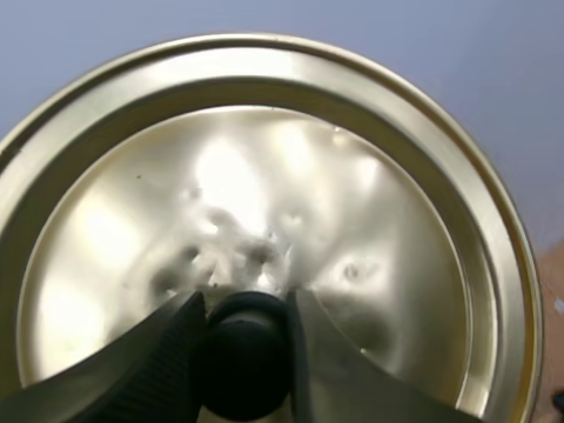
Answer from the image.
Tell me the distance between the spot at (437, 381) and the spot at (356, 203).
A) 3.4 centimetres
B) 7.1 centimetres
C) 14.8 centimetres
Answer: B)
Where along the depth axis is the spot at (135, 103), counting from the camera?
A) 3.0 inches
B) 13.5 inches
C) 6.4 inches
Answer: C)
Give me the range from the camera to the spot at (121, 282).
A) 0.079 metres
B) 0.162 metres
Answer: B)
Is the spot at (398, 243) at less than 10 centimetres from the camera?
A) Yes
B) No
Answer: B)
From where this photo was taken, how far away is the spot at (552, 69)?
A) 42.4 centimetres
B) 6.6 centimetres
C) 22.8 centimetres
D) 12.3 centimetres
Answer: A)
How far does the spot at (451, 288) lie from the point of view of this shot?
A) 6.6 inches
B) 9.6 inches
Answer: A)
